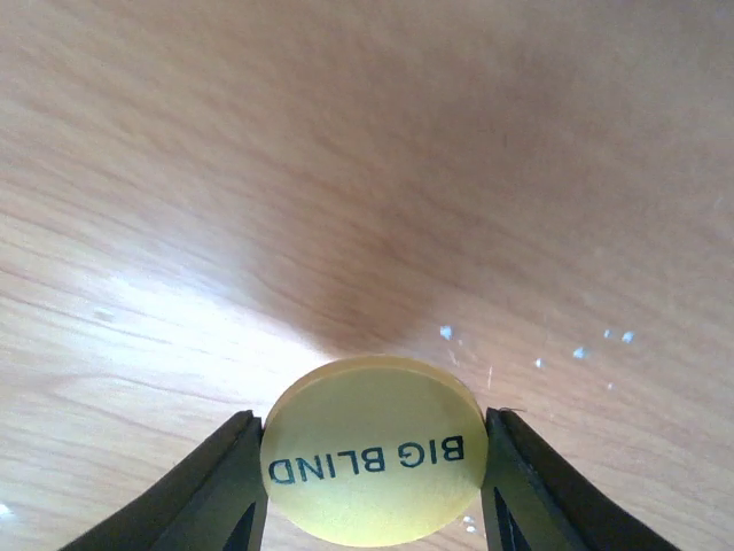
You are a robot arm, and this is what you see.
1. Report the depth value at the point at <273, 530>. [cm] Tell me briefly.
The point at <273, 530> has a depth from the camera of 14.9cm.
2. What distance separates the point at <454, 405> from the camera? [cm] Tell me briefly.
In this image, the depth of the point at <454, 405> is roughly 8.7cm.
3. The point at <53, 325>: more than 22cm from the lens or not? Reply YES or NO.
NO
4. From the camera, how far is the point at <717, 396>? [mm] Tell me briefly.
Seen from the camera, the point at <717, 396> lies at a depth of 145mm.
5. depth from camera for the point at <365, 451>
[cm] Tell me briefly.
In this image, the depth of the point at <365, 451> is roughly 8.9cm.
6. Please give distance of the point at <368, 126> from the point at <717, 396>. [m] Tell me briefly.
A straight line from the point at <368, 126> to the point at <717, 396> would be 0.141m long.
